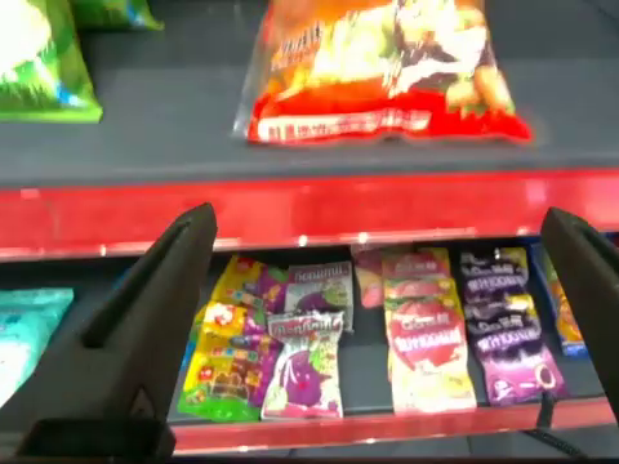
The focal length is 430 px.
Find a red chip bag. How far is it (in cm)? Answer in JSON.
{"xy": [383, 65], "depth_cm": 24.6}
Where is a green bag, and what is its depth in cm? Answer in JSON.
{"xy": [9, 58], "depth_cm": 26.4}
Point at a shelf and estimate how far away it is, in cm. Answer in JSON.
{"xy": [56, 206], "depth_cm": 24.2}
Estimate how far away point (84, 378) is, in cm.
7.0
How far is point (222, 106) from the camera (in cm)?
29.2
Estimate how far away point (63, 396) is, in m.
0.067
